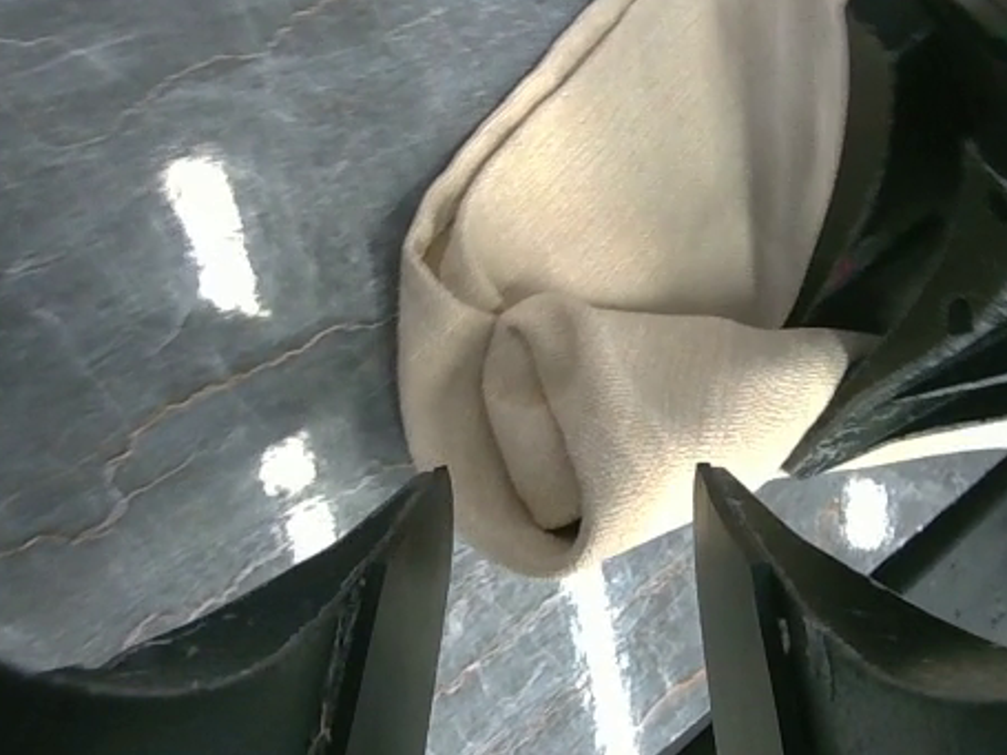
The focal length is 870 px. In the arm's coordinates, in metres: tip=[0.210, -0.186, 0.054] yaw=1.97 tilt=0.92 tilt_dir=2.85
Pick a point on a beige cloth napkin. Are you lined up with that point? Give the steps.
Beige cloth napkin: pixel (605, 257)
Spot straight below the gripper: (440, 437)
Error right in the picture ≈ 0.049 m
Error up in the picture ≈ 0.035 m
Picture right, in the arm's axes = (cos(yaw), sin(yaw)) = (cos(1.97), sin(1.97)) = (-0.389, 0.921)
Picture up, in the arm's axes = (-sin(yaw), cos(yaw)) = (-0.921, -0.389)
Move = error right · picture right + error up · picture up = 0.049 · (-0.389, 0.921) + 0.035 · (-0.921, -0.389) = (-0.051, 0.032) m
Target = tip + move = (0.210, -0.186) + (-0.051, 0.032) = (0.159, -0.154) m
Distance to move = √((-0.051)² + 0.032²) = 0.060 m
Lined up (within 0.02 m)? 0.060 ≥ 0.02, so no
